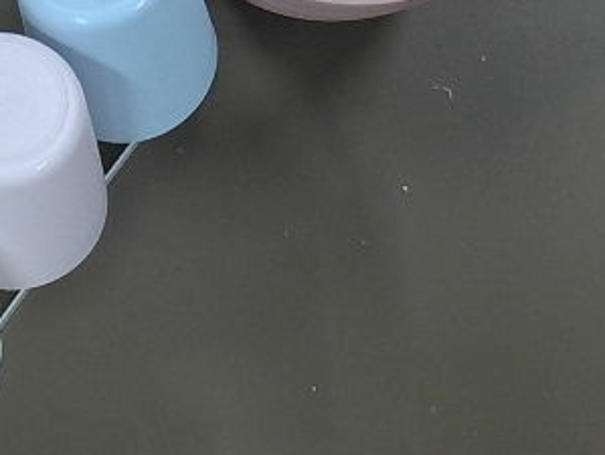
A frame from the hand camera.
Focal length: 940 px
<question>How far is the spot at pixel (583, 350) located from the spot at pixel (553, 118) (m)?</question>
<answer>I'd say 0.119m.</answer>
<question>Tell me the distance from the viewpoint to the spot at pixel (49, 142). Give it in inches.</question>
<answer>The camera is 11.7in from the spot at pixel (49, 142).</answer>
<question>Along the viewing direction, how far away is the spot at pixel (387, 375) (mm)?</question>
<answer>Somewhere near 472mm.</answer>
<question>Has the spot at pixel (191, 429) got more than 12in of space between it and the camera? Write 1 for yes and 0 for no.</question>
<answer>1</answer>
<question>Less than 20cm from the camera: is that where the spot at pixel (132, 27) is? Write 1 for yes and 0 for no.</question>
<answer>0</answer>
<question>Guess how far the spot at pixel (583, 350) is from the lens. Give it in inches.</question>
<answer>The camera is 19.4in from the spot at pixel (583, 350).</answer>
